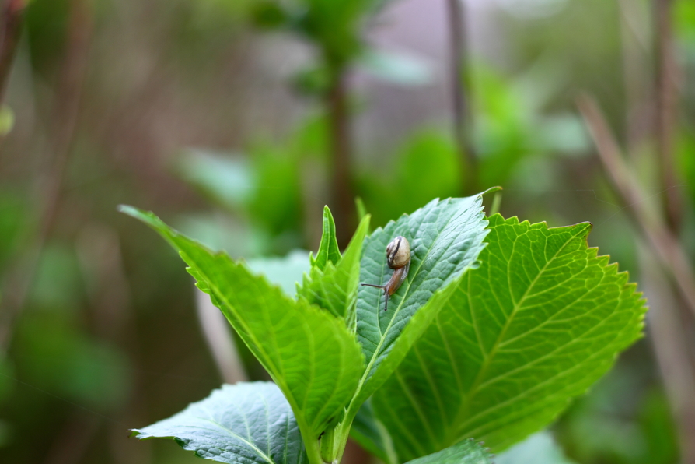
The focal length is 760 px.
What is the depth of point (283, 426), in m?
0.197
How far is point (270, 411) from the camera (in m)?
0.200
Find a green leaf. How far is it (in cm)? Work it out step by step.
Position in the image: (511, 341)
Endpoints: (396, 444), (606, 258)
Apparent span = sqrt((606 - 396)^2 + (444 - 258)^2) = 281 px
Real span ≈ 7.3 cm
Depth = focal length * real span / apparent span = 760 * 7.3 / 281 = 19.7 cm
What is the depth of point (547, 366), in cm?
20.2
